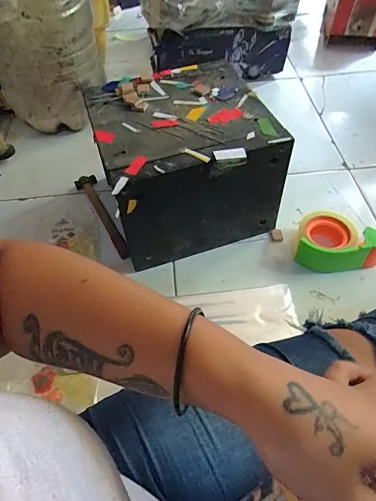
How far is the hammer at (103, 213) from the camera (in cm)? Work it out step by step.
Opposite edges: (79, 177), (129, 255)
Real size parallel to the image plane ≈ 19.1 cm
Size in the image = √((129 − 79)² + (255 − 177)²) = 93 px
Focal length ≈ 360 px
Distance = focal length × real size / size in the image = 360 × 19.1 / 93 = 73.9 cm
